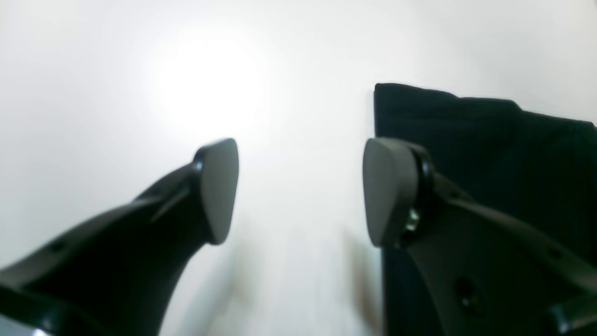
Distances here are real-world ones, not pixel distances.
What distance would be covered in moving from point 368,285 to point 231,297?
0.09m

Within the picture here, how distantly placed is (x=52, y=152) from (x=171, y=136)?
66mm

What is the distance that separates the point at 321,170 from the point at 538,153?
0.18 m

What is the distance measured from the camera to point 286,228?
168mm

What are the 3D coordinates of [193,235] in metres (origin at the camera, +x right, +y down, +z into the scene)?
(-0.036, 0.021, 0.082)

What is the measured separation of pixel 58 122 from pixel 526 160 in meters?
0.32

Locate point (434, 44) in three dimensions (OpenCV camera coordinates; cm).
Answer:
(11.8, -11.4, 22.7)

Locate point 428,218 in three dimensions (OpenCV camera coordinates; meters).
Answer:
(0.038, 0.015, 0.078)

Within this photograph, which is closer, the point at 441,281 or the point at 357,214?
the point at 441,281

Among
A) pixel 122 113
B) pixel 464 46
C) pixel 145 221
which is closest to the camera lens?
pixel 145 221

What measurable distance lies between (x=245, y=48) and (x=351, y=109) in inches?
3.58

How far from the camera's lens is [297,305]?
0.16 meters

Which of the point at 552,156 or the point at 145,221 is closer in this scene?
the point at 145,221

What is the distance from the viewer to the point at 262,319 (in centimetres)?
15.5

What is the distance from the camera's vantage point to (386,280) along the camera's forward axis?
171mm

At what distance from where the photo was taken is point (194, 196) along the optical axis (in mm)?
78

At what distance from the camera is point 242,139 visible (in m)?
0.17

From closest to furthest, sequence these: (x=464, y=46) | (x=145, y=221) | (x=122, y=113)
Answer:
(x=145, y=221) → (x=122, y=113) → (x=464, y=46)

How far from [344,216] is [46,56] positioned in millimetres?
219

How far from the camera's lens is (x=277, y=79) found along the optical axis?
0.19m

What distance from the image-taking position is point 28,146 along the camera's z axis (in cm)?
14.6

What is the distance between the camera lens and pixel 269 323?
15.5 cm
